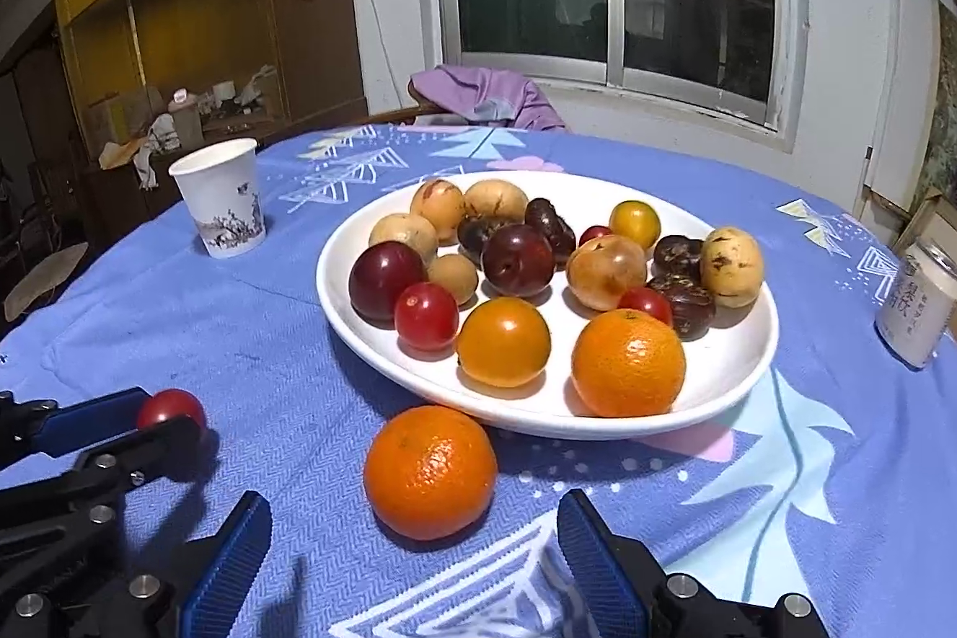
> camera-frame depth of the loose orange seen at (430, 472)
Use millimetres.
Estimated at 131 mm.
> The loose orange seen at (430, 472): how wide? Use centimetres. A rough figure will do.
Close to 4 cm.
